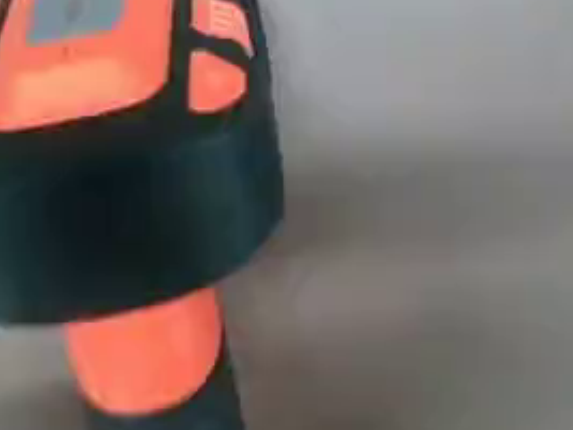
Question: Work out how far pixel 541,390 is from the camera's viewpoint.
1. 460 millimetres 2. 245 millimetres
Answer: 2. 245 millimetres

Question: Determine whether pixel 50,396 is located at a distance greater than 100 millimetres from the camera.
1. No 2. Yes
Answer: 2. Yes

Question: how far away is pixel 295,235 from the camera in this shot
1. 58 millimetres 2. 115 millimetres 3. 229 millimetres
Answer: 3. 229 millimetres

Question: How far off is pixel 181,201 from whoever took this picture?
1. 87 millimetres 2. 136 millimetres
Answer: 2. 136 millimetres

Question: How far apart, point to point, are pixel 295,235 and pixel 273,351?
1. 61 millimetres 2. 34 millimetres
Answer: 2. 34 millimetres

